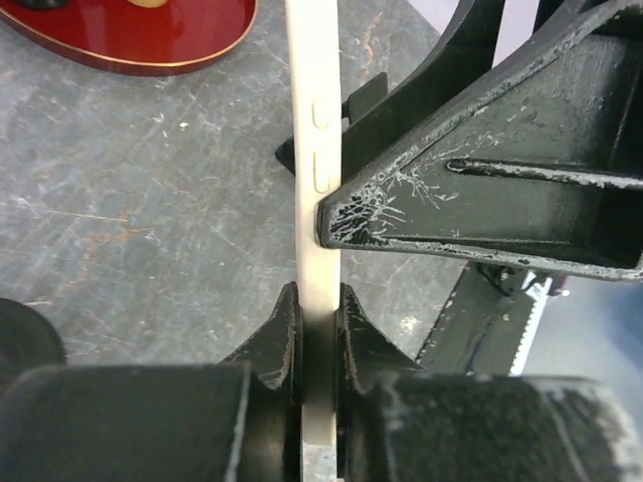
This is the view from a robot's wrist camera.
1. Depth reading at the point at <326, 345>?
a. 3.4 in
b. 1.9 in
a.
2. Depth reading at the point at <404, 22>?
a. 25.7 in
b. 55.0 in
a.
3. Depth reading at the point at <601, 332>?
a. 22.7 in
b. 11.0 in
a.
